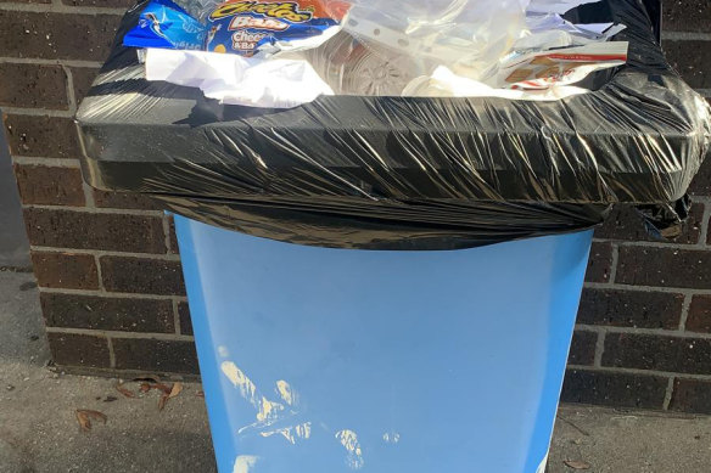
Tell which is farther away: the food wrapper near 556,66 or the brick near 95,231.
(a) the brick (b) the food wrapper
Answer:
a
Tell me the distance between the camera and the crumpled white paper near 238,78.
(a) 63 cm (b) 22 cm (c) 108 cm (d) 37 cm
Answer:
c
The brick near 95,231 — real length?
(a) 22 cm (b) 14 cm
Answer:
a
